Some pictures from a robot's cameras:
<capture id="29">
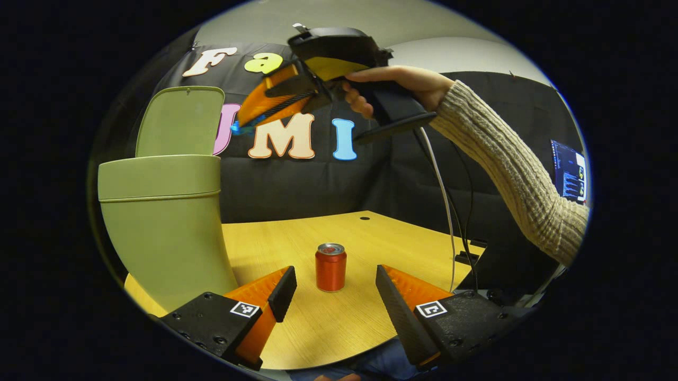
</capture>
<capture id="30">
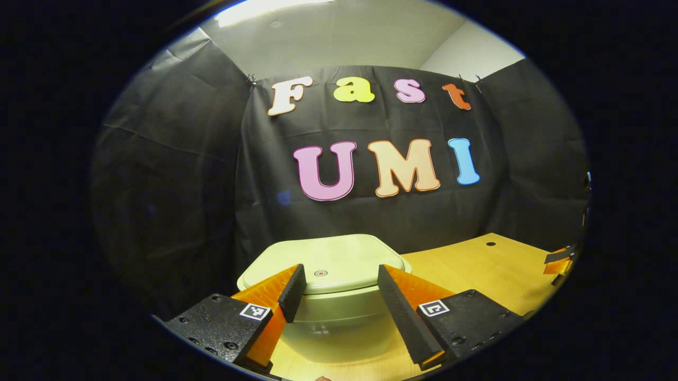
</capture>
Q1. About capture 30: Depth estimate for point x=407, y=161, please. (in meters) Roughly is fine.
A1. Looks like 0.73 metres.

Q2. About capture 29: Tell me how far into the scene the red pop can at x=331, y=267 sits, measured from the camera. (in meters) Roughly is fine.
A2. Depth: 0.24 metres.

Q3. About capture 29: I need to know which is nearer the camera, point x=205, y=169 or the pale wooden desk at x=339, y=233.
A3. The closer one is point x=205, y=169.

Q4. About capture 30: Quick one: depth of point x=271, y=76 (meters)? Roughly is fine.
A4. Estimated at 0.80 metres.

